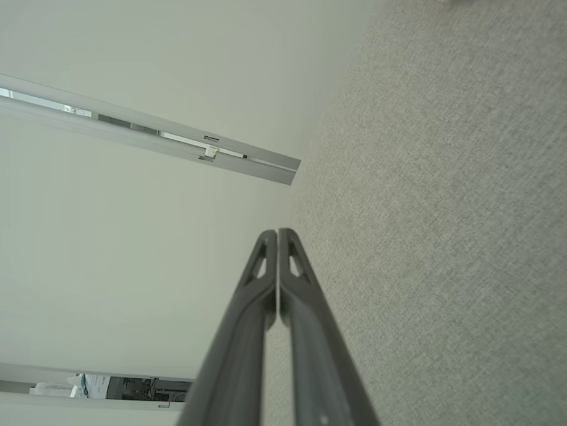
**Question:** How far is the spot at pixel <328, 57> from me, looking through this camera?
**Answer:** Approximately 67.1 cm.

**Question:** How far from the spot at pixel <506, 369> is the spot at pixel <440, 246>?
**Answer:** Just about 6.7 cm.

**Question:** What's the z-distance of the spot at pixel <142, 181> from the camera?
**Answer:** Depth: 76.4 cm.

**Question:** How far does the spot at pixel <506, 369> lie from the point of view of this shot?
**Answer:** The depth is 13.8 cm.

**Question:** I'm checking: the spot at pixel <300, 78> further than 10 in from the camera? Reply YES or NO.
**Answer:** YES

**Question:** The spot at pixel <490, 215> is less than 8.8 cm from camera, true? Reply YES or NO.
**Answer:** NO

